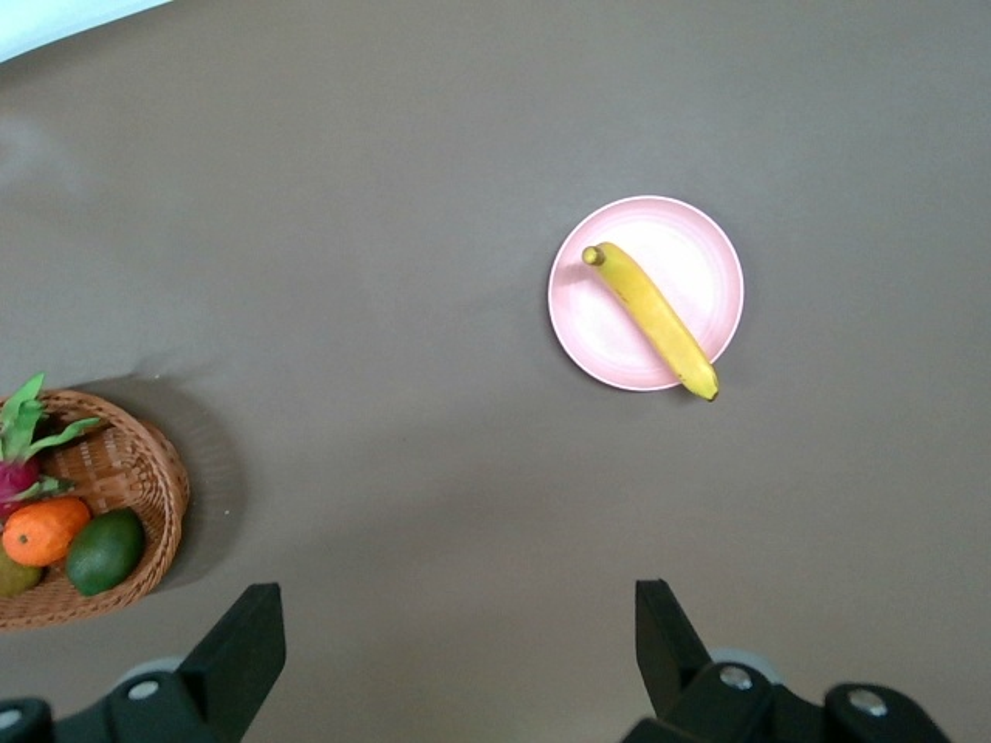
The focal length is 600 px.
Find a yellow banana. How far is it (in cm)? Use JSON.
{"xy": [651, 319], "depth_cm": 58.2}
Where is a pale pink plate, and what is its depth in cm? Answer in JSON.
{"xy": [696, 256], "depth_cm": 61.3}
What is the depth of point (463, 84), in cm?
61.3
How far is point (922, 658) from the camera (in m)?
0.654
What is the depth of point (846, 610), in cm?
65.2
